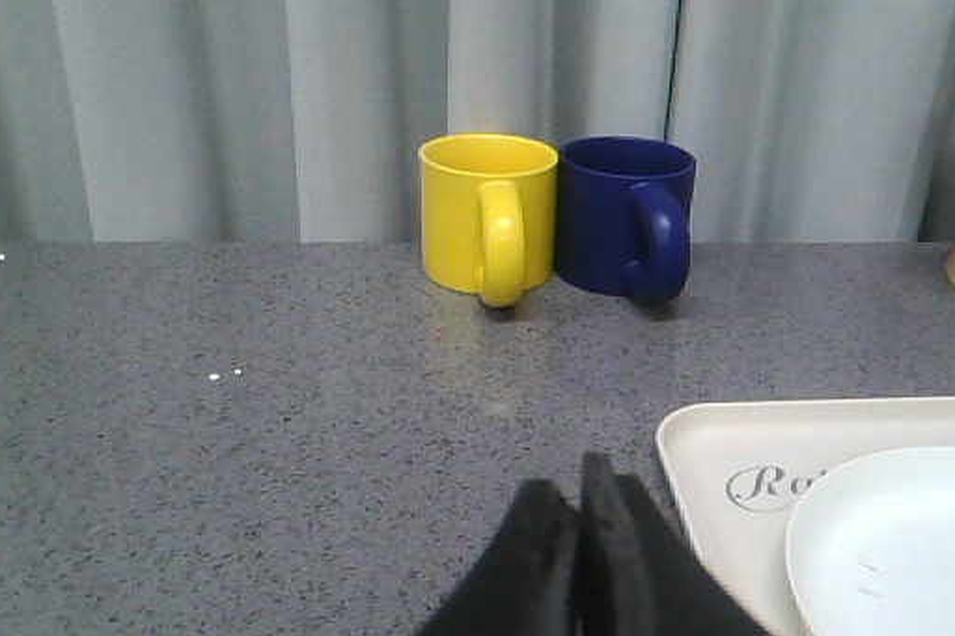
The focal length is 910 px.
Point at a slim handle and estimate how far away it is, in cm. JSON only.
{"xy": [655, 276], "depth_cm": 55.0}
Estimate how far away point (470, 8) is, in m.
0.586
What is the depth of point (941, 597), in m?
0.355
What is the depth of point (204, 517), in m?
0.380
